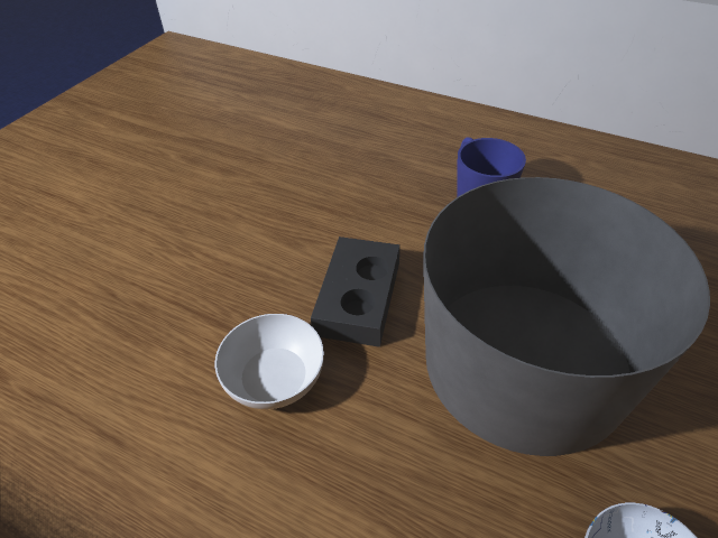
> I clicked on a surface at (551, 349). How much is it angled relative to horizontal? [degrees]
0
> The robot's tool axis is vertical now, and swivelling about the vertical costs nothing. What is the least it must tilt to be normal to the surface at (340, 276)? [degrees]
0
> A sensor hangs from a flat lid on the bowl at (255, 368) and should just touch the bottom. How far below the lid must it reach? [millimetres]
33
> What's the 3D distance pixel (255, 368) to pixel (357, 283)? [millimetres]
142
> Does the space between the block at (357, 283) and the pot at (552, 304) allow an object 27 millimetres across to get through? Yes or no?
yes
